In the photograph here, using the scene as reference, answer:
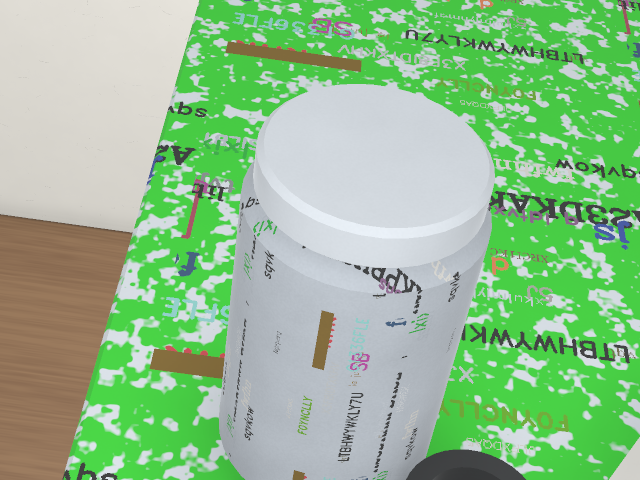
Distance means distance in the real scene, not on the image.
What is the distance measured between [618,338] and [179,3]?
1115 millimetres

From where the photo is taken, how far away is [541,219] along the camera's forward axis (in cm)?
53.8

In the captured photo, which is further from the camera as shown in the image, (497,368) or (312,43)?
(312,43)

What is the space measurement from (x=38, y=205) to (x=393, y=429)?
1.45 metres

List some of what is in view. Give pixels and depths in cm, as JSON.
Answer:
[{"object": "jar", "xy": [351, 283], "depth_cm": 33.1}]

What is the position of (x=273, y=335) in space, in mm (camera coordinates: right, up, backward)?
(-14, -28, -356)

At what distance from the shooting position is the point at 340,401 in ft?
1.19

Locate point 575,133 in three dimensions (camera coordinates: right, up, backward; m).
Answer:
(0.125, 0.052, -0.589)

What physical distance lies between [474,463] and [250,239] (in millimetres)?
122

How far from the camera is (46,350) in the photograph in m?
1.60

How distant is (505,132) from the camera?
58.3 centimetres

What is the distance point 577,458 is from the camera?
1.445ft

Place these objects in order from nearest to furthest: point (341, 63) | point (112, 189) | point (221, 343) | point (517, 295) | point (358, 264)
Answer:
point (358, 264)
point (221, 343)
point (517, 295)
point (341, 63)
point (112, 189)

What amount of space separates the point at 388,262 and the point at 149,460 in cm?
13.8

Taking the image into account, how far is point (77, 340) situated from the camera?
1.62 metres

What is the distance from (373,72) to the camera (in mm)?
607

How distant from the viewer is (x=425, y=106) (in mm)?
365

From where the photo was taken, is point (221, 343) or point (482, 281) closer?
point (221, 343)
